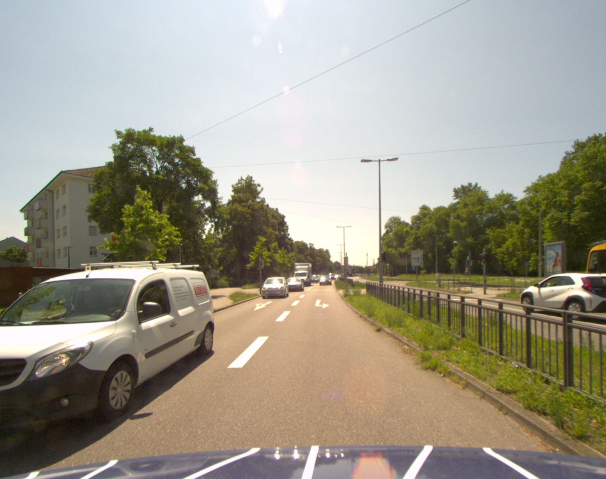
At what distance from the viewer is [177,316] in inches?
218

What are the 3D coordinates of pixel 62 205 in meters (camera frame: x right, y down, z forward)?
(-30.89, -4.10, 45.17)

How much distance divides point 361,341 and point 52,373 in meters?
6.28

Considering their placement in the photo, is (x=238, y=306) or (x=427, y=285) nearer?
(x=238, y=306)

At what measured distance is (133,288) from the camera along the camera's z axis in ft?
15.4

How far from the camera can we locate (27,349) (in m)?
3.50

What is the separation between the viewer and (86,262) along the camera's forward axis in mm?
42981

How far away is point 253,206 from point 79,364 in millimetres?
47700

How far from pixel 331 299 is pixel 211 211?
1348 cm

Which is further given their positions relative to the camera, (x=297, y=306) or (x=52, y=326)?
(x=297, y=306)

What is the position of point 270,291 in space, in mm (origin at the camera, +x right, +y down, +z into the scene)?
(-2233, 3633, 22928)

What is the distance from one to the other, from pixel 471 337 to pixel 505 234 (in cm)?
7643

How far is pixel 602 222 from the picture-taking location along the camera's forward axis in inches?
1966

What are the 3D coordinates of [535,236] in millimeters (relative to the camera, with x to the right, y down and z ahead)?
(43437, -429, 61674)

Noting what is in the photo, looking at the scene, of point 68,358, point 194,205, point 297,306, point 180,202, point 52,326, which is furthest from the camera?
point 194,205

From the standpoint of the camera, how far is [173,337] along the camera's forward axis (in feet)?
16.9

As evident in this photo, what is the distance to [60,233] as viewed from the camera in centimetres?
4711

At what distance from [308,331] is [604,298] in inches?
350

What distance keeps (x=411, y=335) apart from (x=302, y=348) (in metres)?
2.65

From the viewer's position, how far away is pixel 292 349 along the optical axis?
740 centimetres

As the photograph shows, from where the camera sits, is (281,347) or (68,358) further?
(281,347)

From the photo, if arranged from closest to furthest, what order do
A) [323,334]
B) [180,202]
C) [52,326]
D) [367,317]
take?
[52,326], [323,334], [367,317], [180,202]

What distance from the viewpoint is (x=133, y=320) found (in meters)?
4.33
